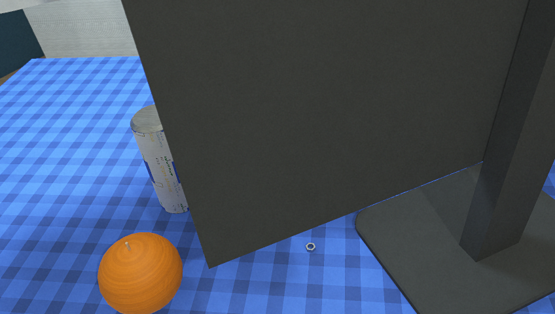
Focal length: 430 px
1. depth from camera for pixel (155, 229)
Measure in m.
0.519
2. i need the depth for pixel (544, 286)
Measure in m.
0.407
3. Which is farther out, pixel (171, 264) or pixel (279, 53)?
pixel (171, 264)
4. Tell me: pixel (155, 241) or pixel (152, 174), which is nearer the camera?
pixel (155, 241)
